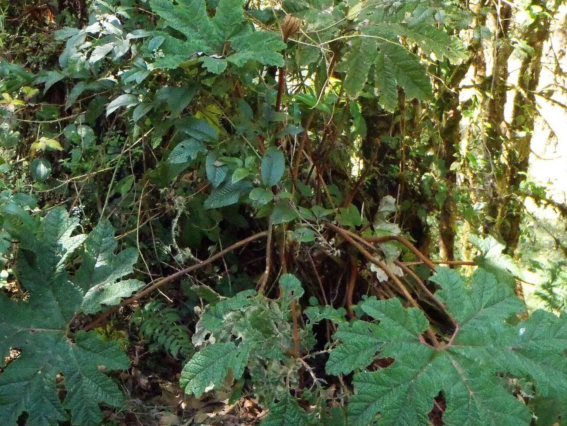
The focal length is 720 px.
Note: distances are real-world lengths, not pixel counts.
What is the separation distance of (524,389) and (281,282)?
104cm

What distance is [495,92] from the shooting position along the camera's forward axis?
13.3 ft

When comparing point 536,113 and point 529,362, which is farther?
point 536,113

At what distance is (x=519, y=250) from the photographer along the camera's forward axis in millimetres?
4811

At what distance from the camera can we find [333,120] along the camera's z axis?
3214 millimetres

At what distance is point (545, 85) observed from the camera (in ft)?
14.0

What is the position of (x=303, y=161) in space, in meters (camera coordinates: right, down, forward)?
(0.09, -0.23, 3.25)

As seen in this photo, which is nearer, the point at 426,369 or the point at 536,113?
the point at 426,369

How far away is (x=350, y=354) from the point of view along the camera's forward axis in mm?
2310

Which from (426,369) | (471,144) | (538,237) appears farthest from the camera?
(538,237)

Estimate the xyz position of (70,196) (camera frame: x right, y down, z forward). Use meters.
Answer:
(-1.00, -0.08, 3.37)

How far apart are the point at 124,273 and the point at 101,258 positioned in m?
0.11

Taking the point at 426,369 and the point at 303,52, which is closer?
the point at 426,369

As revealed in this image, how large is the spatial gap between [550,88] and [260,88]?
205cm

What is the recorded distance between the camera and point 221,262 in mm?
3313

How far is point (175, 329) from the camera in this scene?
2.95 metres

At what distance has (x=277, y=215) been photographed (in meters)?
2.67

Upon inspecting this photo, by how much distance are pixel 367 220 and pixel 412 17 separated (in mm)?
1123

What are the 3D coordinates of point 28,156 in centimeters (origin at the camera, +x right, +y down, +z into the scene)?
(-122, -27, 343)

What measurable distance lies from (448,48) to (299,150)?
694mm

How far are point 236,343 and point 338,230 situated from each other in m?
0.73

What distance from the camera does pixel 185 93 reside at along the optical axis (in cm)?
265

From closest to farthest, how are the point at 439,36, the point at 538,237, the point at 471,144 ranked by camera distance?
the point at 439,36, the point at 471,144, the point at 538,237
